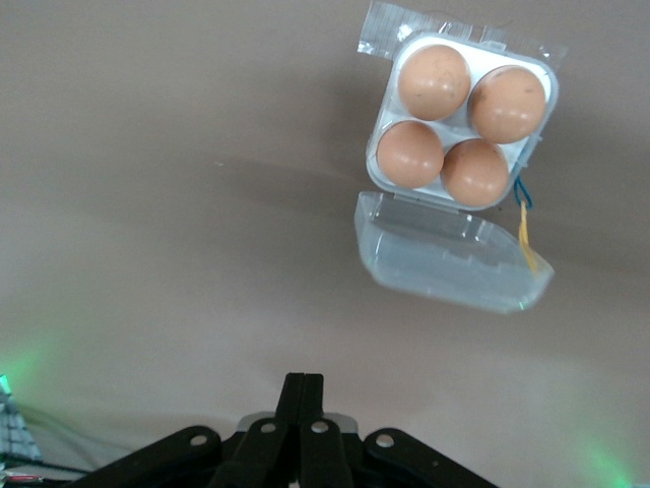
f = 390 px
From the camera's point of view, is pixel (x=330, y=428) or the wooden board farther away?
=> I don't see any wooden board in this image.
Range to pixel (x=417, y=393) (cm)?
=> About 45.8 centimetres
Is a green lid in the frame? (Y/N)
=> N
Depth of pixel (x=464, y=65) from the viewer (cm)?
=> About 22.4 centimetres
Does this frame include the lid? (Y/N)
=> Y
